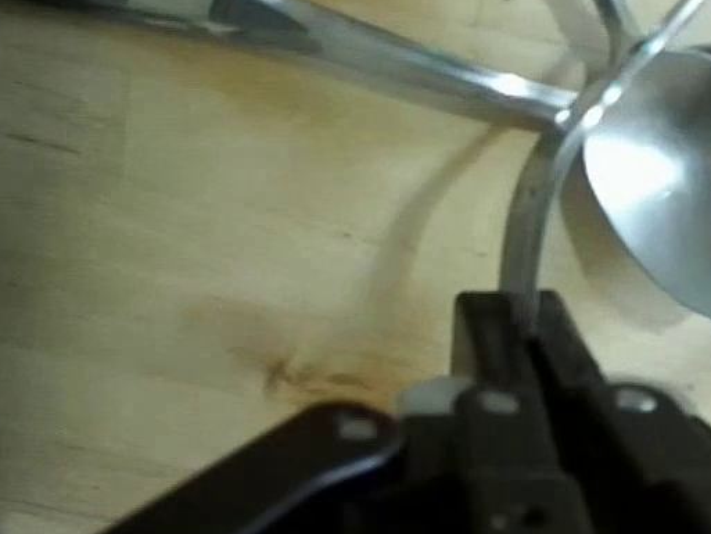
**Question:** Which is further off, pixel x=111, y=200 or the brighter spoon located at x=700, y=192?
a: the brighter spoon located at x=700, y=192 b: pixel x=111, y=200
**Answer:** b

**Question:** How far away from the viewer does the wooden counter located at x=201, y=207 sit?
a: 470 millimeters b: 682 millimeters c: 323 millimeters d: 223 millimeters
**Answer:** d

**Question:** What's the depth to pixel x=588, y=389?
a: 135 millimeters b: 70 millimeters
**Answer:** a

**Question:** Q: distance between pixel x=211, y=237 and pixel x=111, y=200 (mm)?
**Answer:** 24 millimeters.

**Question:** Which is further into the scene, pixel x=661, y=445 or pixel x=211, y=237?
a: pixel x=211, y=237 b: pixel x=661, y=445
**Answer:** a

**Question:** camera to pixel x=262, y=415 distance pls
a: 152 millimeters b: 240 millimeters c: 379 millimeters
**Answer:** b

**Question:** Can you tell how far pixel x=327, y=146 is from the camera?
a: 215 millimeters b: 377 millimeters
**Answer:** a

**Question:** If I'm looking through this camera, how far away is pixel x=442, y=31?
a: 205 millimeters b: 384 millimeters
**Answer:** a

